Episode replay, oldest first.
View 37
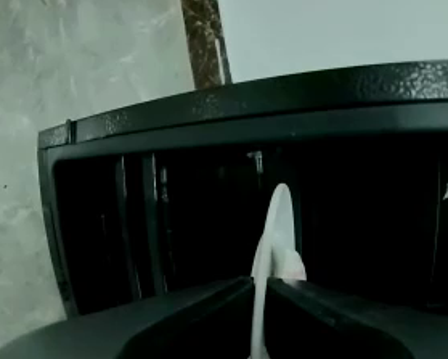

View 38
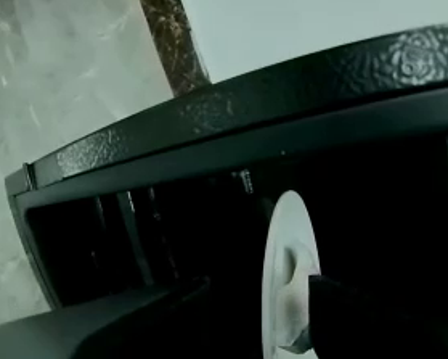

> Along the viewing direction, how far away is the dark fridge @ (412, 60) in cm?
5.4 cm
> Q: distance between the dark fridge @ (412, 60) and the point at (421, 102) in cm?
1.3 cm
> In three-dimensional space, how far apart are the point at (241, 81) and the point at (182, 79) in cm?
44.9 cm
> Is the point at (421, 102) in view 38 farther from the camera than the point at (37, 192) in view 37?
No
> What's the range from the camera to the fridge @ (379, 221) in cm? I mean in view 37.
32.8 cm
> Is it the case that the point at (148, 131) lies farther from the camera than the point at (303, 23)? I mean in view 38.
No
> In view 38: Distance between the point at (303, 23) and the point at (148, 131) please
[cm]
37.7 cm
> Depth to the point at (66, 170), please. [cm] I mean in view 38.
13.9 cm
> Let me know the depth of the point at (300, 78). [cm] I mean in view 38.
7.0 cm
